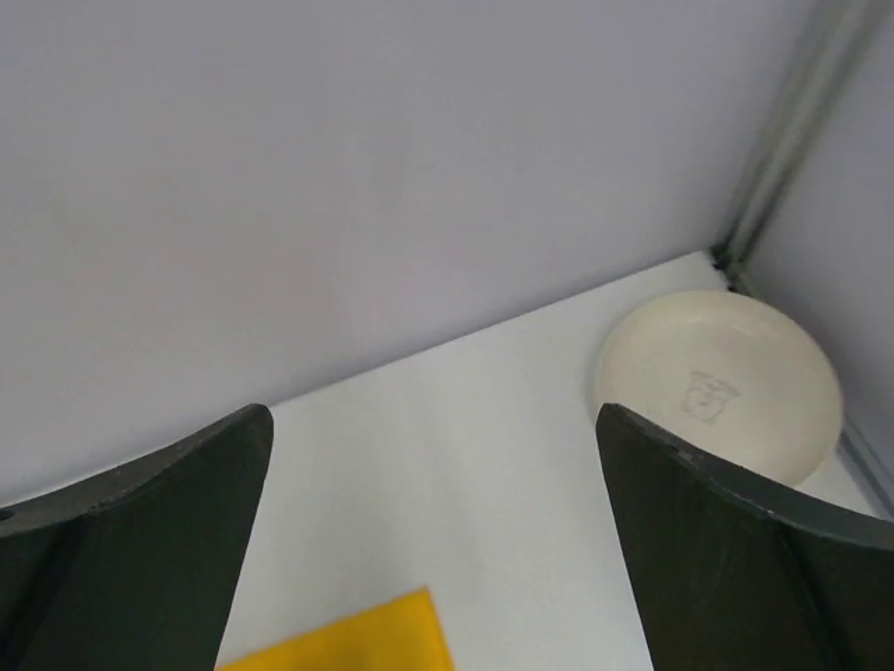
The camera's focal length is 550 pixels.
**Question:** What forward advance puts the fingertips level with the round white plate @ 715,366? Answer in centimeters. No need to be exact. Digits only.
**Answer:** 23

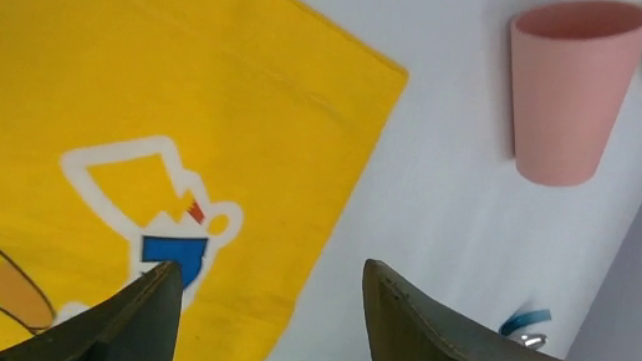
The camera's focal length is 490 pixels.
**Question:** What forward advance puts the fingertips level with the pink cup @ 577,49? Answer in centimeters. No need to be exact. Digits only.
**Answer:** 21

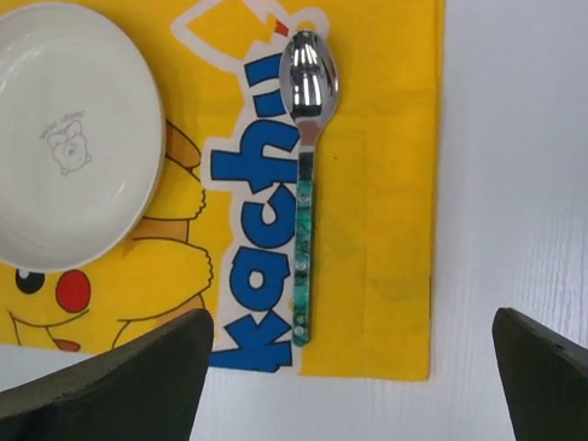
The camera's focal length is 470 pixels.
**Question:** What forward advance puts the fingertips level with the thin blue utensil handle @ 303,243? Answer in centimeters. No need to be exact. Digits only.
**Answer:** 14

